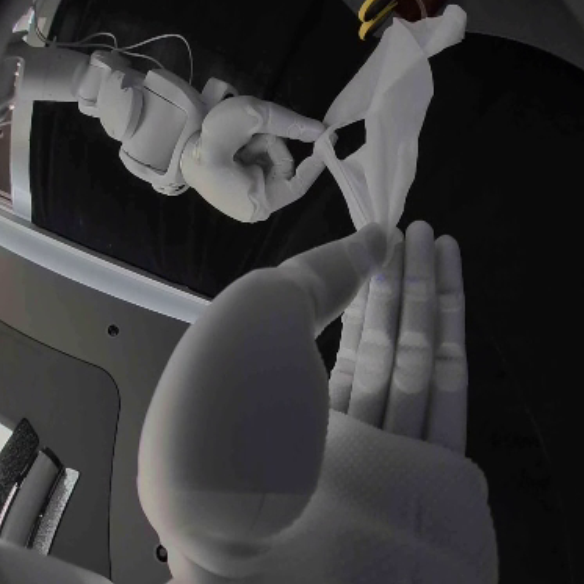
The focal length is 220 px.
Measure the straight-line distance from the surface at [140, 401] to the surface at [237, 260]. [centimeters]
Roughly 96.7 cm.
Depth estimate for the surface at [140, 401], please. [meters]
Roughly 0.967 m.
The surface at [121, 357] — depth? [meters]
Roughly 1.016 m.
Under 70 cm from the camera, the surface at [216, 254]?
No.
